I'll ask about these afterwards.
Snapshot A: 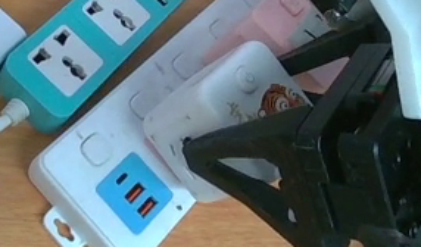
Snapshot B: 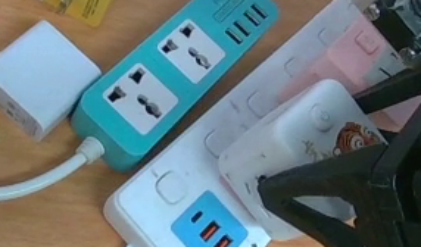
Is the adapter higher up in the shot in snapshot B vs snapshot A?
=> no
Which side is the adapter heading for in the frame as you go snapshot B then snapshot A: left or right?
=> left
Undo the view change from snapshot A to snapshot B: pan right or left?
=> right
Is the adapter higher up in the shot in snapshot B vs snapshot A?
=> no
